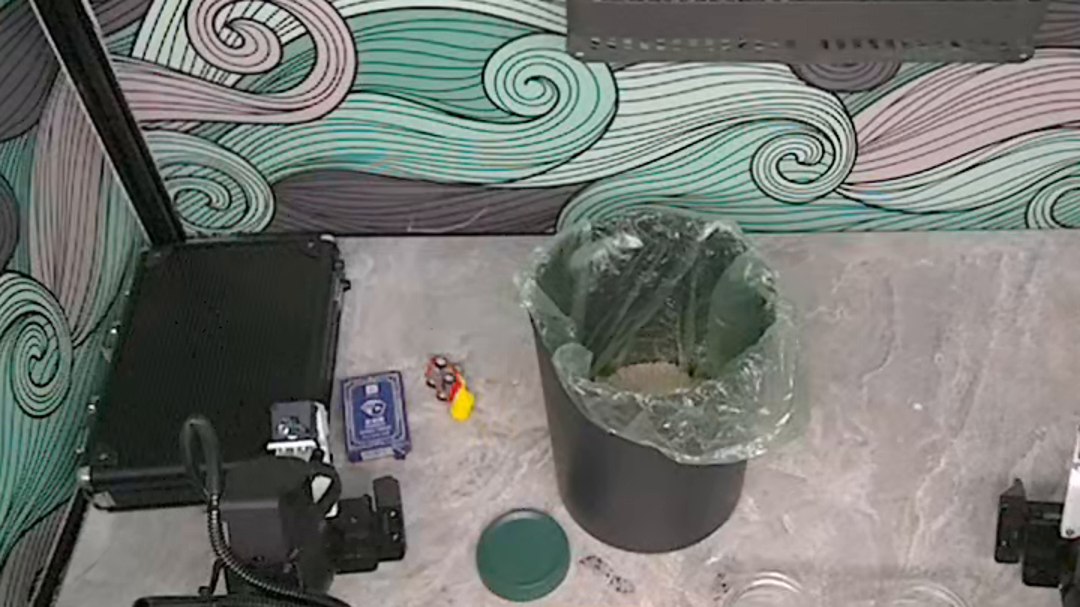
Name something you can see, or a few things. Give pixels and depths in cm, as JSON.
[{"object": "clear plastic bin liner", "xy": [671, 334], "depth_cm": 100.9}, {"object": "black trash bin", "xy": [621, 489], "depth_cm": 96.0}]
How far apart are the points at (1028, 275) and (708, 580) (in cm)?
52.5
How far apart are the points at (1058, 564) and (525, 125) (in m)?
0.681
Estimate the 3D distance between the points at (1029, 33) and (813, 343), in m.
0.379
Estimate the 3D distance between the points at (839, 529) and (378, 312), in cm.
53.3
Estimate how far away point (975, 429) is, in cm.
107.5
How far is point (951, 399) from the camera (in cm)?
109.7
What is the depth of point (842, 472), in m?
1.038
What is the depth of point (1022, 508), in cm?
87.9
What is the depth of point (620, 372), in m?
1.045
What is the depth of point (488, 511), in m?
1.010
